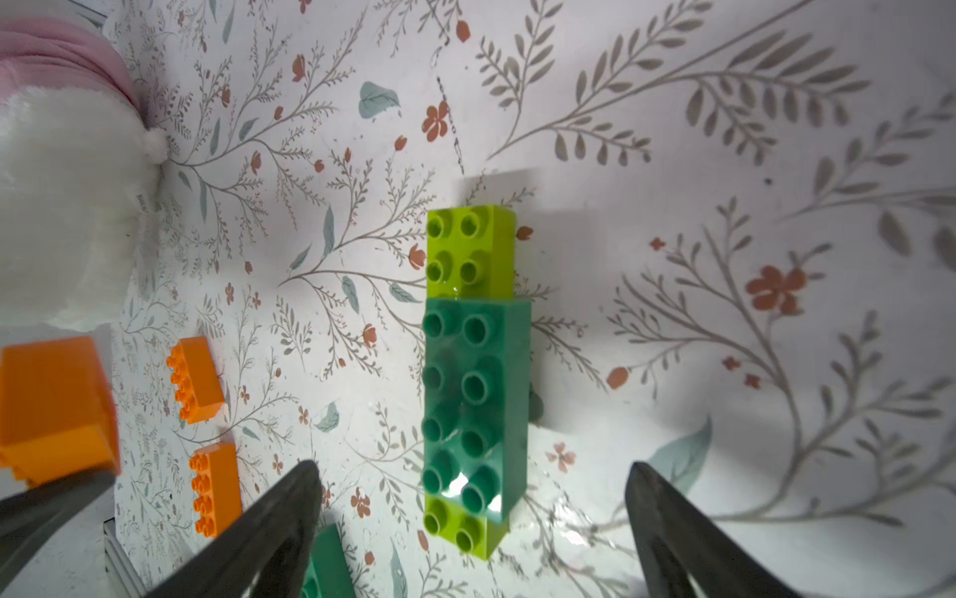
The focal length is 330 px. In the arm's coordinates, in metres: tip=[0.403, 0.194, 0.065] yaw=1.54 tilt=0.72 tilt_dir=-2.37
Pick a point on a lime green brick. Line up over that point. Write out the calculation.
Lime green brick: pixel (469, 268)
Going straight down, the gripper lands at: (493, 468)
Error right in the image: about -0.018 m
Error up in the image: about 0.059 m
Image right, in the arm's axes = (cos(yaw), sin(yaw)) = (cos(1.54), sin(1.54)) = (0.031, 1.000)
Image up, in the arm's axes = (-sin(yaw), cos(yaw)) = (-1.000, 0.031)
Move = error right * image right + error up * image up = -0.018 * (0.031, 1.000) + 0.059 * (-1.000, 0.031) = (-0.060, -0.016) m
Goal = tip + move = (0.403, 0.194) + (-0.060, -0.016) = (0.343, 0.178) m
Length of the move = sqrt((-0.060)^2 + (-0.016)^2) = 0.062 m
Lined up to begin with (within 0.02 m)? 0.062 >= 0.02, so no
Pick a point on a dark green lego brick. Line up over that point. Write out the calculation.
Dark green lego brick: pixel (476, 372)
Going straight down, the gripper lands at: (493, 468)
Error right in the image: about -0.002 m
Error up in the image: about 0.029 m
Image right, in the arm's axes = (cos(yaw), sin(yaw)) = (cos(1.54), sin(1.54)) = (0.031, 1.000)
Image up, in the arm's axes = (-sin(yaw), cos(yaw)) = (-1.000, 0.031)
Move = error right * image right + error up * image up = -0.002 * (0.031, 1.000) + 0.029 * (-1.000, 0.031) = (-0.029, -0.001) m
Goal = tip + move = (0.403, 0.194) + (-0.029, -0.001) = (0.374, 0.193) m
Length of the move = sqrt((-0.029)^2 + (-0.001)^2) = 0.029 m
Lined up to begin with (within 0.02 m)? 0.029 >= 0.02, so no
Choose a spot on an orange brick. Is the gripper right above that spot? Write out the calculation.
Orange brick: pixel (194, 378)
Going straight down, the gripper lands at: (493, 468)
Error right in the image: about -0.308 m
Error up in the image: about -0.016 m (measured in the arm's xy plane; from this camera angle, the point appears above the landing spot)
Image right, in the arm's axes = (cos(yaw), sin(yaw)) = (cos(1.54), sin(1.54)) = (0.031, 1.000)
Image up, in the arm's axes = (-sin(yaw), cos(yaw)) = (-1.000, 0.031)
Move = error right * image right + error up * image up = -0.308 * (0.031, 1.000) + (-0.016) * (-1.000, 0.031) = (0.006, -0.308) m
Goal = tip + move = (0.403, 0.194) + (0.006, -0.308) = (0.409, -0.114) m
Length of the move = sqrt(0.006^2 + (-0.308)^2) = 0.308 m
Lined up (within 0.02 m)? 0.308 >= 0.02, so no
